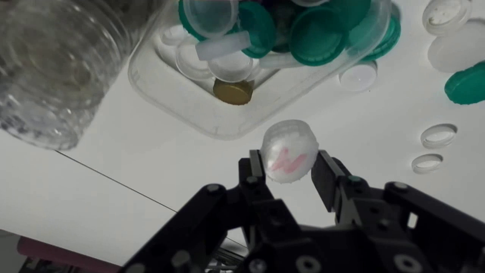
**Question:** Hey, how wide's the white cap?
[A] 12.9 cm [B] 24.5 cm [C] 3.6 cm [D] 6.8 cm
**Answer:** C

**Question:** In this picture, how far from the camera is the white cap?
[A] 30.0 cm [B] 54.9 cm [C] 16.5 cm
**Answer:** C

